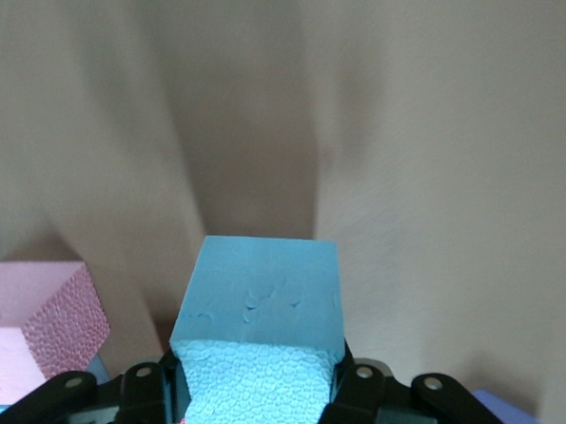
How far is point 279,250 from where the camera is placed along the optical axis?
164mm

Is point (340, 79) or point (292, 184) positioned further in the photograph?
point (292, 184)

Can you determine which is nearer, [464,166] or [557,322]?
[464,166]

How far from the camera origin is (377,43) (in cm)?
16.7

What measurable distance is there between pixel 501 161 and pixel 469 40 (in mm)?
63

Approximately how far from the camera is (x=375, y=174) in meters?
0.194

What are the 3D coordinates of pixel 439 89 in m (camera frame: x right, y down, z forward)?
(0.074, -0.058, 0.173)

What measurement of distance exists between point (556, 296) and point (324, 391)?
176 millimetres

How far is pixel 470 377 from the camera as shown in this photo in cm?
25.7

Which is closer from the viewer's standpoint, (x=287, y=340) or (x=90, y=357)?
(x=287, y=340)

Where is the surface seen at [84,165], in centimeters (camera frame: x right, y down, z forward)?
(-11.1, -2.6, 20.5)

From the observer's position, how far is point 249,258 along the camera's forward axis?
158mm

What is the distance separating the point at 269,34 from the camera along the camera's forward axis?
16.9cm

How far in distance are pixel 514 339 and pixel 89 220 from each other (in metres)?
0.279

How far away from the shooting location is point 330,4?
0.529 feet

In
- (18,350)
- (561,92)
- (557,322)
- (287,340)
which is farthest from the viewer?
(557,322)

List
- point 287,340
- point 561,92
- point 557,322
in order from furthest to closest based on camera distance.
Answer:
point 557,322, point 561,92, point 287,340

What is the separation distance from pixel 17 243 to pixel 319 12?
225 mm

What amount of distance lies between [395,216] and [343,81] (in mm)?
78

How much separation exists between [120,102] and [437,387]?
185mm

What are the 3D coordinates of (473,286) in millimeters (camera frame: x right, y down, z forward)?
(116, 45, 221)

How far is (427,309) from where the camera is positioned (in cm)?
23.2

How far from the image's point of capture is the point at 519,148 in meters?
0.182
